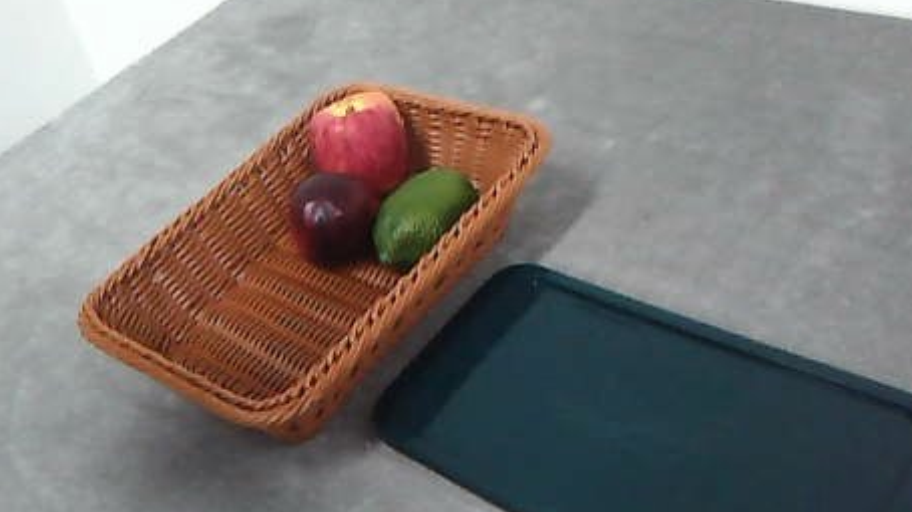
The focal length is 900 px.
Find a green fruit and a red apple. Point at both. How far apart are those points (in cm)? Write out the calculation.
Green fruit: pixel (420, 213), depth ≈ 56.3 cm
Red apple: pixel (360, 137), depth ≈ 61.4 cm
Offset across the image ≈ 7.0 cm
Depth offset = 61.4 - 56.3 = 5.1 cm
Total distance = sqrt(offset across the image^2 + depth offset^2) = sqrt(7.0^2 + 5.1^2) = 8.7 cm
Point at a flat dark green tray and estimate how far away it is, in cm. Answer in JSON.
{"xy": [653, 428], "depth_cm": 48.5}
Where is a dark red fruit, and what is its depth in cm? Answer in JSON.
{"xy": [332, 217], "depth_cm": 58.0}
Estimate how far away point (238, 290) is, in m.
0.628
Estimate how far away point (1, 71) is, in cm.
147.6
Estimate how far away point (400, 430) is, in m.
0.522
